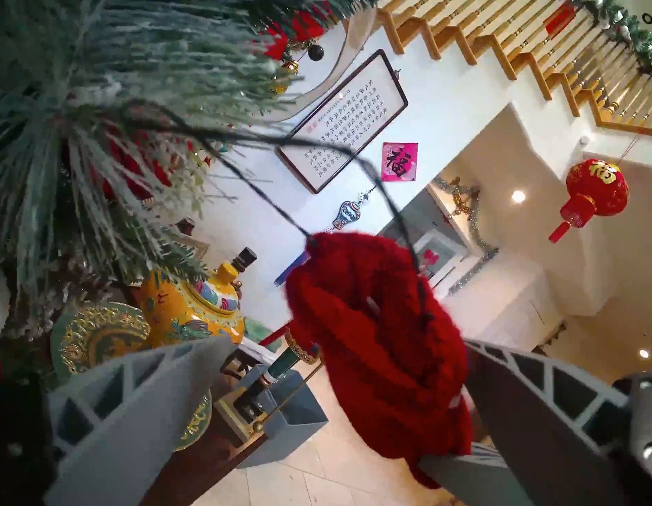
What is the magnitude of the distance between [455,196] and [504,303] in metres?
1.26

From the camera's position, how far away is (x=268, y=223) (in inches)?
70.92

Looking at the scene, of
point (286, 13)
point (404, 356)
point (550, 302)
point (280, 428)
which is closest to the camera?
point (404, 356)

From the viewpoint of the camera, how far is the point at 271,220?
180.2cm

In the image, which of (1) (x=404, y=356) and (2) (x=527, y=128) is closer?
(1) (x=404, y=356)

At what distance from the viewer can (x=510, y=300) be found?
3.31 metres

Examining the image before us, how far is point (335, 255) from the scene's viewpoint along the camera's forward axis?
0.10 meters

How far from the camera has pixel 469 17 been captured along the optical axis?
1690 millimetres

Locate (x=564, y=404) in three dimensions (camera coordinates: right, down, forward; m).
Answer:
(0.054, 0.035, 0.067)

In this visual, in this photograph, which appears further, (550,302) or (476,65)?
(550,302)

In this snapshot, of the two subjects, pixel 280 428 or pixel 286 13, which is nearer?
pixel 286 13

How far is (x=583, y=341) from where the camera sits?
3.93 meters

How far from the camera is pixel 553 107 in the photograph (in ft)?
6.66

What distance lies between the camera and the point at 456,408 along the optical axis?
0.10 meters

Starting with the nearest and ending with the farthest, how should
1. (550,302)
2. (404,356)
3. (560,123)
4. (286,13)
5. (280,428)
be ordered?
(404,356)
(286,13)
(280,428)
(560,123)
(550,302)

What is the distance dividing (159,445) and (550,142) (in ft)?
8.98

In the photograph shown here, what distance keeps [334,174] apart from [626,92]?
8.251 feet

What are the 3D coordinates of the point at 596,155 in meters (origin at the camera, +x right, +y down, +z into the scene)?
(1.912, -0.685, 2.040)

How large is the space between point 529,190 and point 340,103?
1.94 meters

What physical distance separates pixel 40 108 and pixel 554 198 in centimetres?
301.1

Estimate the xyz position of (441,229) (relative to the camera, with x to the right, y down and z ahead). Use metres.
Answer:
(1.426, -0.286, 3.982)

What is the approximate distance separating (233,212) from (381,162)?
2.832 feet

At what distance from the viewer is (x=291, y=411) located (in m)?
1.52
